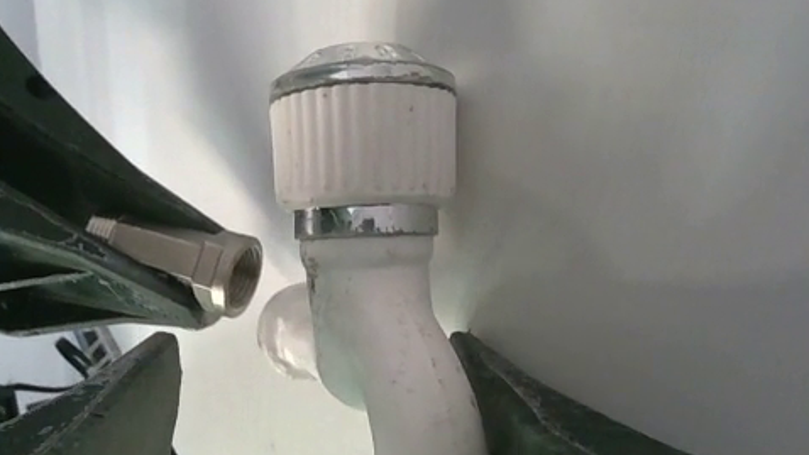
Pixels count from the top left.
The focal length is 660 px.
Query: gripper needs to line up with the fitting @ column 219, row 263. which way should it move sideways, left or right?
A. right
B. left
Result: B. left
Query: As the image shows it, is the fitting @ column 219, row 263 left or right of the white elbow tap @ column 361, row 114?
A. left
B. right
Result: A. left
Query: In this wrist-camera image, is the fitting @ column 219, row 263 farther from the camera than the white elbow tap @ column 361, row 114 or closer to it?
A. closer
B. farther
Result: B. farther
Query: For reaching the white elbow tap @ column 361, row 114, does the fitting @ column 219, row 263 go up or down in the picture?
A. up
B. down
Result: A. up
